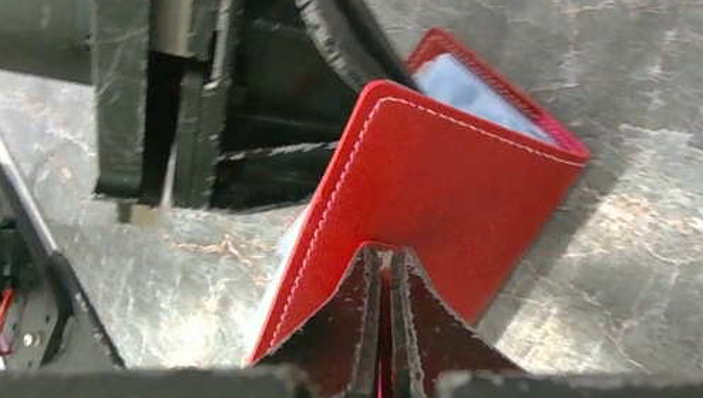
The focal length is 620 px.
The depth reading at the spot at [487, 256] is 181 mm.
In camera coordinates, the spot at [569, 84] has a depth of 190 mm.
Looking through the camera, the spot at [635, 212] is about 172 mm away.
